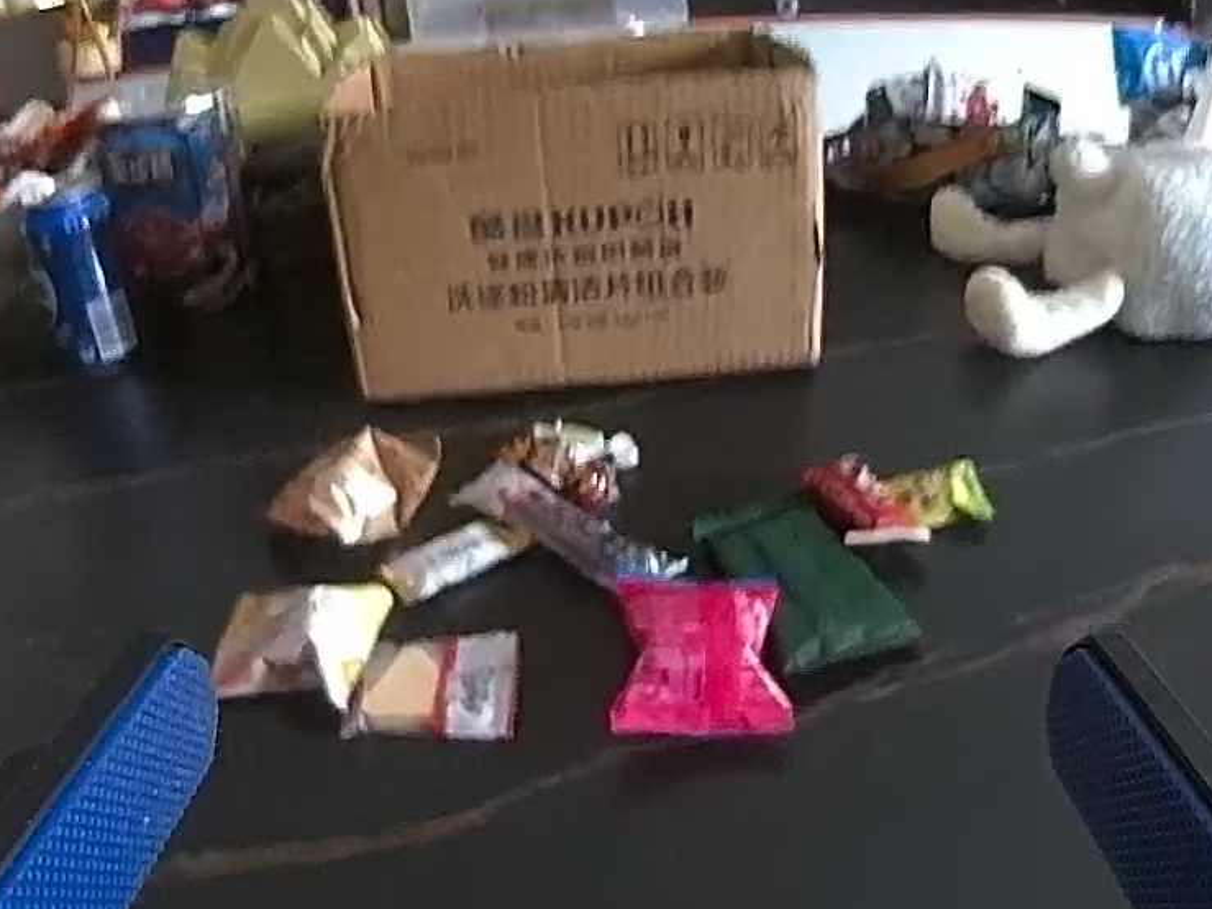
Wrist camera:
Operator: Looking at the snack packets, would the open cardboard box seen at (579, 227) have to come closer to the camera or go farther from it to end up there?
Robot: Closer
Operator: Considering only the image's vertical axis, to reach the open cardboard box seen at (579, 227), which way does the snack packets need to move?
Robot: Up
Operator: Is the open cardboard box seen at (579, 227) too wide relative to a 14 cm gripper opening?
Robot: Yes
